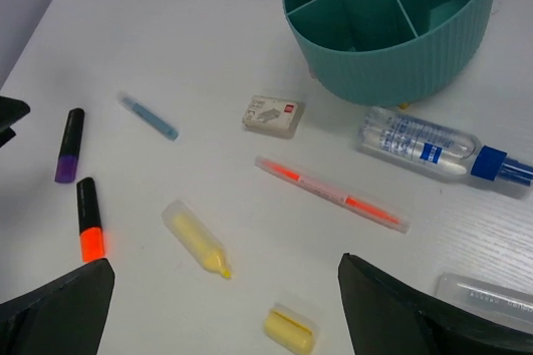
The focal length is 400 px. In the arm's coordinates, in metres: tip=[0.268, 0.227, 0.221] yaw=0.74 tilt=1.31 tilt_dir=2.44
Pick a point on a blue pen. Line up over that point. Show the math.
Blue pen: at (130, 105)
Going straight down, the gripper lands at: (342, 325)
Error right in the image ≈ -0.226 m
Error up in the image ≈ 0.277 m
Image right, in the arm's axes = (cos(yaw), sin(yaw)) = (cos(0.74), sin(0.74)) = (0.738, 0.674)
Image up, in the arm's axes = (-sin(yaw), cos(yaw)) = (-0.674, 0.738)
Move = error right × image right + error up × image up = -0.226 × (0.738, 0.674) + 0.277 × (-0.674, 0.738) = (-0.353, 0.052) m
Goal = tip + move = (0.268, 0.227) + (-0.353, 0.052) = (-0.085, 0.279) m
Length of the move = √((-0.353)² + 0.052²) = 0.357 m
Already lined up (within 0.02 m)? 0.357 ≥ 0.02, so no
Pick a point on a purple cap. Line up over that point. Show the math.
Purple cap: at (66, 168)
Going straight down, the gripper lands at: (342, 325)
Error right in the image ≈ -0.314 m
Error up in the image ≈ 0.207 m
Image right, in the arm's axes = (cos(yaw), sin(yaw)) = (cos(0.74), sin(0.74)) = (0.738, 0.674)
Image up, in the arm's axes = (-sin(yaw), cos(yaw)) = (-0.674, 0.738)
Move = error right × image right + error up × image up = -0.314 × (0.738, 0.674) + 0.207 × (-0.674, 0.738) = (-0.371, -0.059) m
Goal = tip + move = (0.268, 0.227) + (-0.371, -0.059) = (-0.103, 0.168) m
Length of the move = √((-0.371)² + (-0.059)²) = 0.376 m
Already lined up (within 0.02 m)? 0.376 ≥ 0.02, so no
